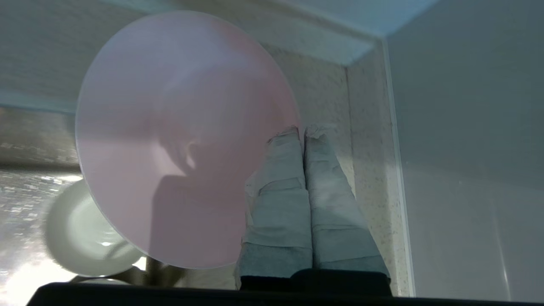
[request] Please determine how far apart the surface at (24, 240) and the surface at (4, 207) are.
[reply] 4.7 cm
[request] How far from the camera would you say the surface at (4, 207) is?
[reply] 33.3 cm
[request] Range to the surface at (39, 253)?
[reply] 33.7 cm
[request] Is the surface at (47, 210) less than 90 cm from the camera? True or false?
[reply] True
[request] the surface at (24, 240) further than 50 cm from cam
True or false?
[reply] False
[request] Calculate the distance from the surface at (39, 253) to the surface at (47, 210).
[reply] 5.3 cm
